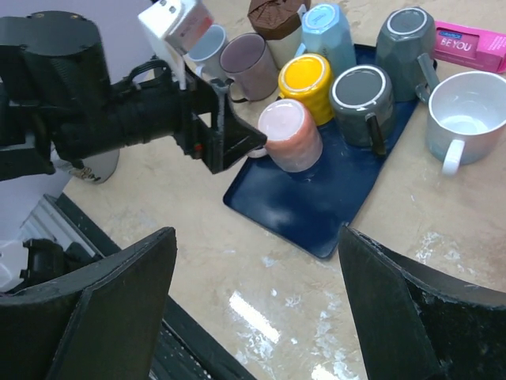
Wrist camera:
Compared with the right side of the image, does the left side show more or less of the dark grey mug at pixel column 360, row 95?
Less
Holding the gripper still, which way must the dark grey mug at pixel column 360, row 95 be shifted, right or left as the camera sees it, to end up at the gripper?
Left
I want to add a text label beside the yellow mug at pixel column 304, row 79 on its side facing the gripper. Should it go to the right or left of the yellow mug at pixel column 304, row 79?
Left
